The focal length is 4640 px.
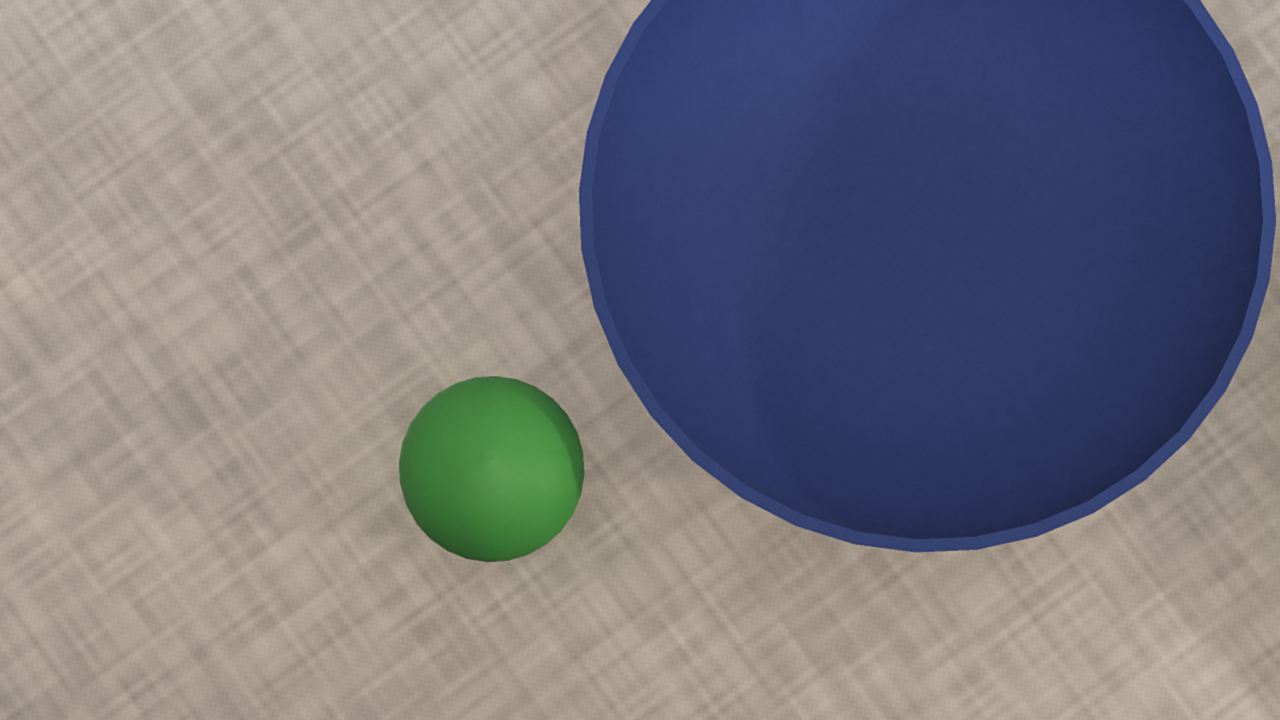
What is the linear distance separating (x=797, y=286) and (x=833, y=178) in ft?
0.090

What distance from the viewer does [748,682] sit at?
1.083 meters

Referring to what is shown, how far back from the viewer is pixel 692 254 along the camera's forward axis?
3.571ft

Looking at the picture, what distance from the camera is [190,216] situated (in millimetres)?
1100

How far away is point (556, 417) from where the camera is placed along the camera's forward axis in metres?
1.059

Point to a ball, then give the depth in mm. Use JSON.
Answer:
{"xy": [491, 468], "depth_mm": 1048}

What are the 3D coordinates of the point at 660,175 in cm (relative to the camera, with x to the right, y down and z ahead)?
(0.5, -4.3, 108.4)

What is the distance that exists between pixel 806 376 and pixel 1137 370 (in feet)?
0.254

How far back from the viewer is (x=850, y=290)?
1.094 metres

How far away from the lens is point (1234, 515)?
1090 millimetres

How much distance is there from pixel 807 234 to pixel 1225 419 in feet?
0.353

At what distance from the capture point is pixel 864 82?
1.102 meters

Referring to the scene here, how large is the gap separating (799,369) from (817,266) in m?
0.025

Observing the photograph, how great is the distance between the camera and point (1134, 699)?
1.083m

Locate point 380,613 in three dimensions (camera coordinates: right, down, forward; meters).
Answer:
(-0.061, 0.059, 1.085)
